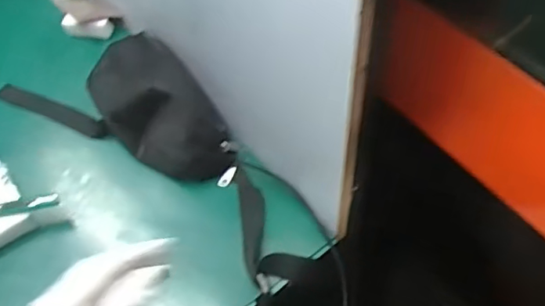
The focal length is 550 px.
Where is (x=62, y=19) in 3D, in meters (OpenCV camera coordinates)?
(-0.359, -0.229, 0.958)

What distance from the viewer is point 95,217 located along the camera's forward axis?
753 millimetres

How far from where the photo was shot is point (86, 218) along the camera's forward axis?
29.65 inches

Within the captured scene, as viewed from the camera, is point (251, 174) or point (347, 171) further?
point (251, 174)

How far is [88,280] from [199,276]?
279 millimetres

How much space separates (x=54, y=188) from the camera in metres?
0.77

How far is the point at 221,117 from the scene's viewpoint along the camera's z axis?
77.0 cm

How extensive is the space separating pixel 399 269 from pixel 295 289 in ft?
1.01

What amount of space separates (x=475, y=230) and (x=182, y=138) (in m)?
0.78

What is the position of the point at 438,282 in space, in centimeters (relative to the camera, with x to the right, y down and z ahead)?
(38.4, 30.0, 125.3)

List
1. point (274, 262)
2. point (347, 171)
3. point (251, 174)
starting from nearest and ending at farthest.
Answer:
point (347, 171) < point (274, 262) < point (251, 174)

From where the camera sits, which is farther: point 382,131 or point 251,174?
point 382,131

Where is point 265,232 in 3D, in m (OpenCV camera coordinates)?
(-0.008, 0.101, 0.701)

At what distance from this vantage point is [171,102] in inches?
29.36

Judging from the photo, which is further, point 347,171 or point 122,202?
point 122,202

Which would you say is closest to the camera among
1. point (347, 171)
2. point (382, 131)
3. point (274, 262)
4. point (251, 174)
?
point (347, 171)

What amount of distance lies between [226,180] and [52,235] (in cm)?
23.6

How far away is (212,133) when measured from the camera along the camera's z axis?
76.3 centimetres

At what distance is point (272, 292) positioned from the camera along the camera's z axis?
653mm

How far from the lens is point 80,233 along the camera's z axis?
74.5 cm

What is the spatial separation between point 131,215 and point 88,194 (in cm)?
7.2

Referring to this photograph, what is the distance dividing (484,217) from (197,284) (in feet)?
2.61

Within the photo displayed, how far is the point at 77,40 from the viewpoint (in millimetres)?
961
